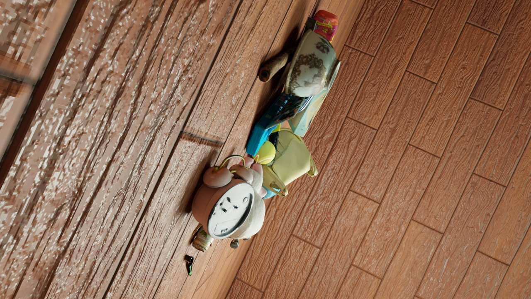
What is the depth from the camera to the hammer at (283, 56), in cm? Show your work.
Edges: (315, 22), (259, 79)
Actual size across the line of sight: about 17.8 cm
Apparent size = sqrt((315 - 259)^2 + (79 - 22)^2) = 80 px
Focal length: about 380 px
Depth = focal length * actual size / apparent size = 380 * 17.8 / 80 = 84.5 cm
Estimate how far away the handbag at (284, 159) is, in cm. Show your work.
Edges: (262, 185), (312, 158)
Actual size across the line of sight: about 17.1 cm
Apparent size = sqrt((312 - 262)^2 + (185 - 158)^2) = 57 px
Depth = focal length * actual size / apparent size = 380 * 17.1 / 57 = 114.0 cm
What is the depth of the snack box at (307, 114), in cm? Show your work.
Edges: (324, 89), (298, 135)
Actual size across the line of sight: about 17.0 cm
Apparent size = sqrt((324 - 298)^2 + (135 - 89)^2) = 53 px
Depth = focal length * actual size / apparent size = 380 * 17.0 / 53 = 121.9 cm
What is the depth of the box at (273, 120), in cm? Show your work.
Edges: (249, 154), (311, 96)
Actual size across the line of sight: about 21.8 cm
Apparent size = sqrt((311 - 249)^2 + (154 - 96)^2) = 85 px
Depth = focal length * actual size / apparent size = 380 * 21.8 / 85 = 97.5 cm
